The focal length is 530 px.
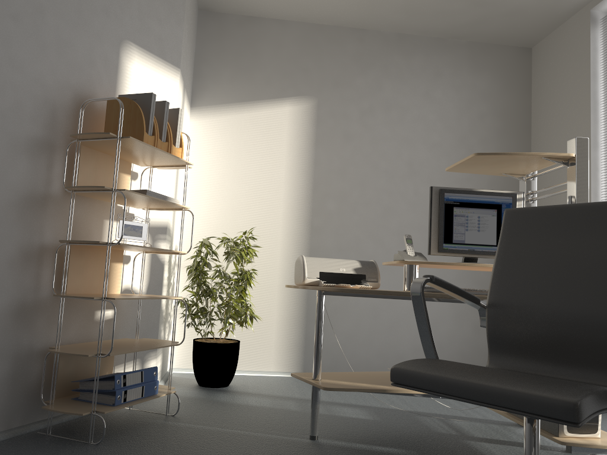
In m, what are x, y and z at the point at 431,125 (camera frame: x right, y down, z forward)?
(1.12, -0.89, 4.60)

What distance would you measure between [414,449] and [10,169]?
2233 mm

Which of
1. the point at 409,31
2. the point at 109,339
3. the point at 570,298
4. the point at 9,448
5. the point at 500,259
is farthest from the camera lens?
the point at 409,31

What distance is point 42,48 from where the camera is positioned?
97.4 inches

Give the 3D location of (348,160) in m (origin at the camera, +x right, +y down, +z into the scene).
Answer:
(0.38, -0.57, 4.47)

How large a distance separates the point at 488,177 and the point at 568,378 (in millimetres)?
3303

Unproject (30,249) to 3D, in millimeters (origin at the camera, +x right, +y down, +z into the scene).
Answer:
(-1260, 103, 2426)

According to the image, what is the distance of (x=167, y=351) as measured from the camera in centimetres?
390

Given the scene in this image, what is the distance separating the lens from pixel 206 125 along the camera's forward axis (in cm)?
435

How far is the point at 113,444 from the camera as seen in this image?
7.55 ft

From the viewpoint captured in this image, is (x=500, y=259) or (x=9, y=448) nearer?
(x=500, y=259)

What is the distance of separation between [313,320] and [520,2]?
2.98 m

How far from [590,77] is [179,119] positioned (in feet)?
10.0

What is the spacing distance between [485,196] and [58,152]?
221cm

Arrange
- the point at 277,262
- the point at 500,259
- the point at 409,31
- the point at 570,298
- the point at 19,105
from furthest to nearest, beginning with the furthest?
the point at 409,31
the point at 277,262
the point at 19,105
the point at 500,259
the point at 570,298

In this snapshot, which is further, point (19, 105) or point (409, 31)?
point (409, 31)

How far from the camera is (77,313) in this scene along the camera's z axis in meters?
2.71

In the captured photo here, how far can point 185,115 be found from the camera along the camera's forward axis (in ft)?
13.3

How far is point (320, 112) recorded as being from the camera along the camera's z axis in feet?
14.7

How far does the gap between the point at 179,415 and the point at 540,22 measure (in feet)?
13.3

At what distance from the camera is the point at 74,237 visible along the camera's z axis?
8.79ft

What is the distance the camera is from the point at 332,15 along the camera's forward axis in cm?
440

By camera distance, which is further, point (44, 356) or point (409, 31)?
point (409, 31)
